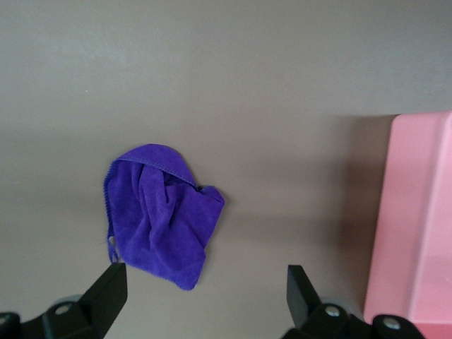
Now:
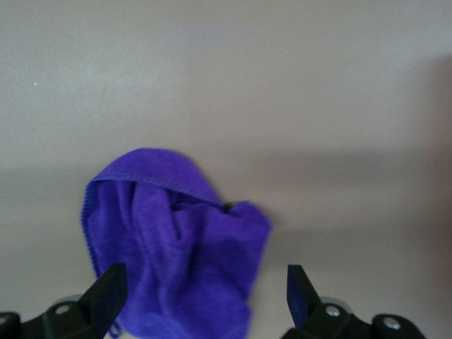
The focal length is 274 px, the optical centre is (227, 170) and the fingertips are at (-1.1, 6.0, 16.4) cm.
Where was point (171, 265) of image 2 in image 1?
[160, 217]
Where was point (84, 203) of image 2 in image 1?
[108, 172]
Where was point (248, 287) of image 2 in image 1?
[206, 240]
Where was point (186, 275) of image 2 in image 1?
[168, 226]
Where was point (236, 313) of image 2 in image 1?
[196, 255]
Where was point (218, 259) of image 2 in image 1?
[189, 219]
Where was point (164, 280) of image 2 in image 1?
[155, 225]
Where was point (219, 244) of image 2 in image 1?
[191, 210]
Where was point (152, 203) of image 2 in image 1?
[153, 179]
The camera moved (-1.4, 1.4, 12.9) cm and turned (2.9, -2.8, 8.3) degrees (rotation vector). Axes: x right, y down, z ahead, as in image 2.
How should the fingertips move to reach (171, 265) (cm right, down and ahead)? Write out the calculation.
Same point in image 1: (160, 217)
Lens distortion: small
With the camera's turn undone = (160, 217) rotated by (-2.9, 2.8, -8.3) degrees = (182, 239)
Shift in y = 239 - 265 = -26 px
Pixels from centre = 239 - 170 = 69 px
Depth = (focal length * move down - pixels from centre * move ahead) / shift = (274 * 1.4 - 69 * 12.9) / (-26) = (383.6 - 890.1) / (-26) = -506.5 / (-26) = 19.5 cm
Right of the camera = (x - centre x) * depth / focal length = (171 - 227) * 19.5 / 274 = -4.0 cm
Down from the camera = (y - centre y) * depth / focal length = (265 - 170) * 19.5 / 274 = 6.8 cm
Offset = (right, down, depth) - fingertips = (-4.0, 6.8, 19.5) - (-1.1, 6.0, 16.4) = (-2.9, 0.8, 3.1) cm
Between the fingers? no
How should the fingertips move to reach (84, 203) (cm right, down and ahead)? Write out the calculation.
Same point in image 1: (108, 172)
Lens distortion: small
With the camera's turn undone = (108, 172) rotated by (-2.9, 2.8, -8.3) degrees = (126, 202)
Shift in x = 126 - 84 = 42 px
Pixels from centre = 126 - 227 = -101 px
Depth = (focal length * move right - pixels from centre * move ahead) / shift = (274 * (-1.4) - (-101) * 12.9) / 42 = (-383.6 - (-1302.9)) / 42 = 919.3 / 42 = 21.9 cm
Right of the camera = (x - centre x) * depth / focal length = (84 - 227) * 21.9 / 274 = -11.4 cm
Down from the camera = (y - centre y) * depth / focal length = (203 - 170) * 21.9 / 274 = 2.6 cm
Offset = (right, down, depth) - fingertips = (-11.4, 2.6, 21.9) - (-1.1, 6.0, 16.4) = (-10.3, -3.4, 5.5) cm
Between the fingers? no
